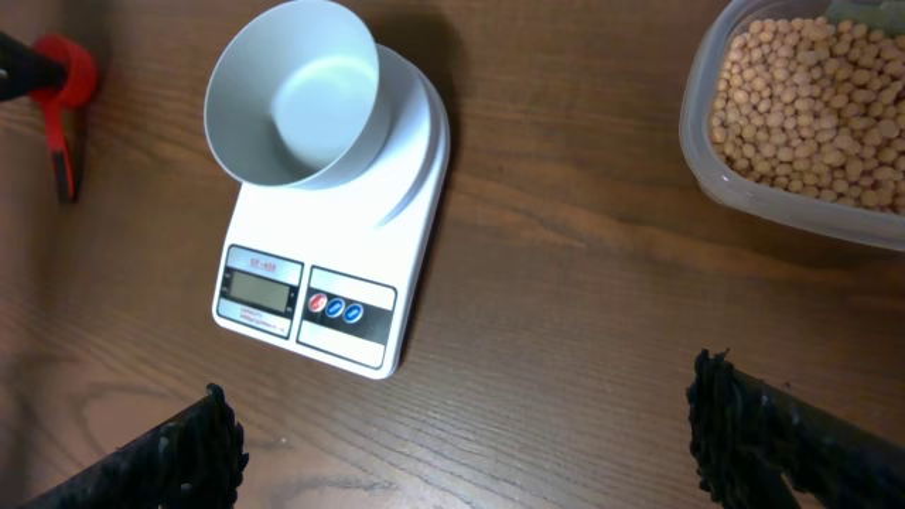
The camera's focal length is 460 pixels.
Relative to the jaws, the side-to-side position of the white scale at (325, 246) is 8.5 cm left.
In the gripper's forward direction, the gap from the tips to the white scale at (325, 246) measures 21.5 cm.
